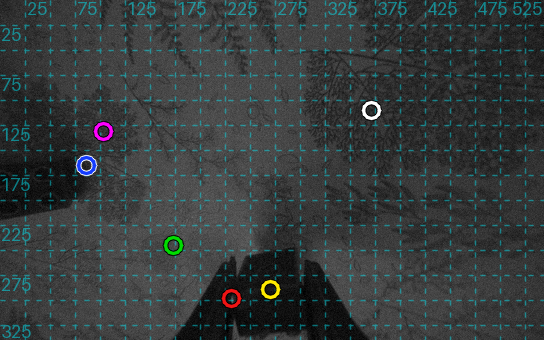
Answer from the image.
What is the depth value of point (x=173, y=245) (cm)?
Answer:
Around 13.2 centimetres.
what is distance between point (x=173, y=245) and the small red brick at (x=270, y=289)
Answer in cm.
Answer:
Around 8.7 centimetres.
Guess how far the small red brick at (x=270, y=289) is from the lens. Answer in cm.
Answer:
Around 7.7 centimetres.
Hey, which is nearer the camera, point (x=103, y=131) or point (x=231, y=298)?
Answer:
Point (x=231, y=298).
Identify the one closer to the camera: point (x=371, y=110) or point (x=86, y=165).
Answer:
Point (x=371, y=110).
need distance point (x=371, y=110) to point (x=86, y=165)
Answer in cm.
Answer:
Around 18.7 centimetres.
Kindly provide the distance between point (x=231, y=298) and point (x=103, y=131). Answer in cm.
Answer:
Around 13.0 centimetres.
